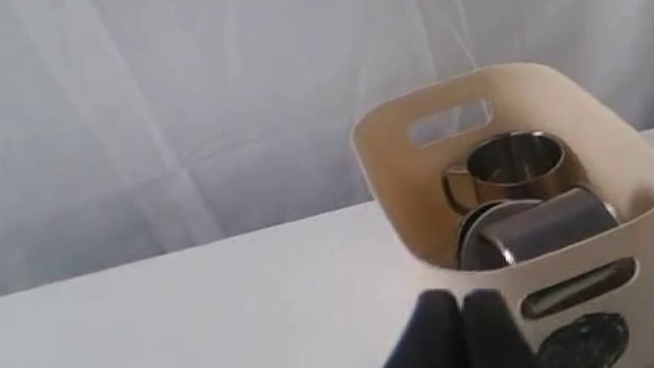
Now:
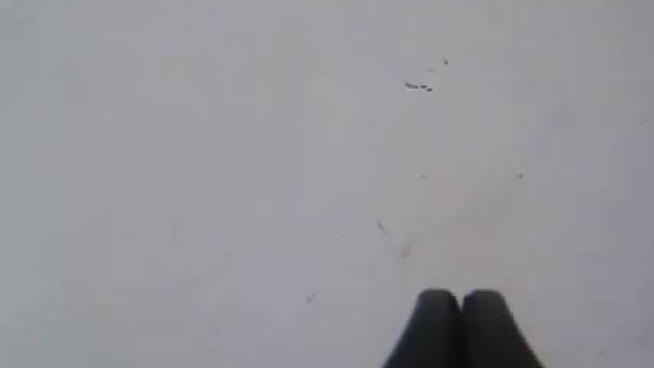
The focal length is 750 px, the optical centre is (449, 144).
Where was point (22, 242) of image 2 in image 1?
out of view
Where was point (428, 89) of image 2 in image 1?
out of view
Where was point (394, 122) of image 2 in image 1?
out of view
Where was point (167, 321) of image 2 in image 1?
out of view
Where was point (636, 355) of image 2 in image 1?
out of view
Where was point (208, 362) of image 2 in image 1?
out of view
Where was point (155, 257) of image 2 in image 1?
out of view
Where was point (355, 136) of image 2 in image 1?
out of view
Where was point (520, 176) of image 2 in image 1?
out of view
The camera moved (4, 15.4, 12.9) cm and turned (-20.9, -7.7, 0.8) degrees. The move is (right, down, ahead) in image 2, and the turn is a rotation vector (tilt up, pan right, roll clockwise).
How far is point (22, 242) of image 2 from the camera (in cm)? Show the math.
In image 1: out of view, so can't triangulate
Estimated depth ≈ 31.0 cm
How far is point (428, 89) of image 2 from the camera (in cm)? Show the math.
In image 1: out of view, so can't triangulate
Estimated depth ≈ 30.9 cm
